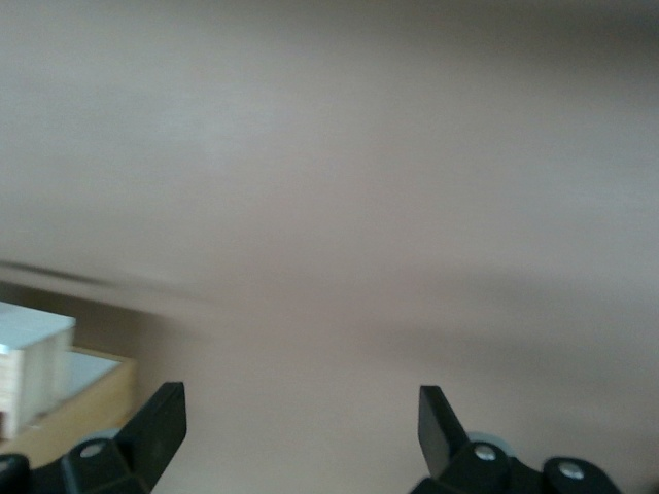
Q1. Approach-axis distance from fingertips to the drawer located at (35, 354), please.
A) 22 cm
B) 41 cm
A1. A

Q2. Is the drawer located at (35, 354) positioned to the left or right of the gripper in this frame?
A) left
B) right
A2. A

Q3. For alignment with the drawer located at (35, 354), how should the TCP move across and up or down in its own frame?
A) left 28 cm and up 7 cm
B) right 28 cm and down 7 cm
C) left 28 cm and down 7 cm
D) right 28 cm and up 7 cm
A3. C

